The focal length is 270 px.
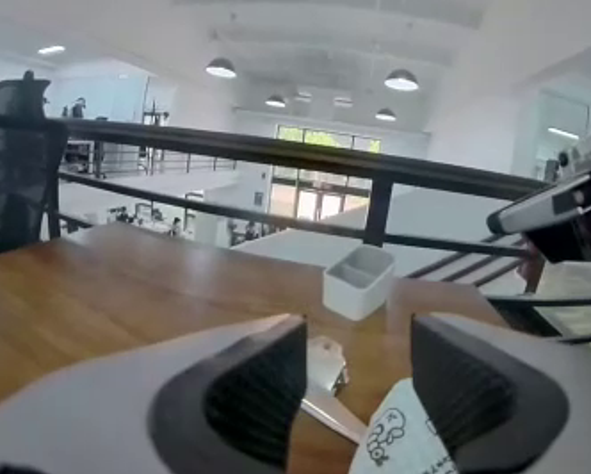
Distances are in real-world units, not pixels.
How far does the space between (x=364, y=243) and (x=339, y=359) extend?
0.50 m

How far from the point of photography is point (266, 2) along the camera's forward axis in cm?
337.4

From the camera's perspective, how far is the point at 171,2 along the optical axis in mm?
3508

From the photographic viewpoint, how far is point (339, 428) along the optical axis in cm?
24.9

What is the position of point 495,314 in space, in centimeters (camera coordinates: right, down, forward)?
(38.8, 17.4, 44.4)

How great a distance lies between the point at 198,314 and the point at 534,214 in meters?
0.46

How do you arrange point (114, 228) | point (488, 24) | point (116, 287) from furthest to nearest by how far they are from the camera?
point (488, 24) > point (114, 228) > point (116, 287)

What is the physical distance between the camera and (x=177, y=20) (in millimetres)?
3810

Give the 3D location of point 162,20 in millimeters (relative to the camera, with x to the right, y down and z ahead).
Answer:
(-2494, -3511, 3585)

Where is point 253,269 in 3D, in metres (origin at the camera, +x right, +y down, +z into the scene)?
(-0.091, 0.072, 0.597)

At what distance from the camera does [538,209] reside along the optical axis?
18.5 centimetres

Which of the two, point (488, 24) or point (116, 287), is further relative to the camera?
point (488, 24)

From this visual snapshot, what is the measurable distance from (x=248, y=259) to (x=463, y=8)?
14.827 ft

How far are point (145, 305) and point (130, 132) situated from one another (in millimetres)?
664

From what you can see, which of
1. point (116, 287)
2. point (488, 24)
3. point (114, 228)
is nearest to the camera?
point (116, 287)

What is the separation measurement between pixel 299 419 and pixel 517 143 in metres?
3.58

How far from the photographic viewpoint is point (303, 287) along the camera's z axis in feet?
1.77

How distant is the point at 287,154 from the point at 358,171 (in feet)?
0.67

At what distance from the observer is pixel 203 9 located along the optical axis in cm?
377.4

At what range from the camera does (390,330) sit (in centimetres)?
41.6

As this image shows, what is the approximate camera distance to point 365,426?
0.24 meters

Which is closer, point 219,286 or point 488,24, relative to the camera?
point 219,286
